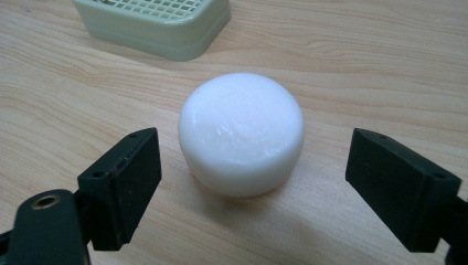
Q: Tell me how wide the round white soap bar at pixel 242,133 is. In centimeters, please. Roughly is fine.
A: 6
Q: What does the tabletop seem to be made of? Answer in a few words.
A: Light wood or wood-look laminate
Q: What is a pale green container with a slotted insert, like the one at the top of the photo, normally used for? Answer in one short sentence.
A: It is normally used to hold a bar of soap and let water drain off it.
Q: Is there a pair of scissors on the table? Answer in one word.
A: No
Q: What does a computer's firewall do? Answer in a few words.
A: Blocks unwanted network traffic
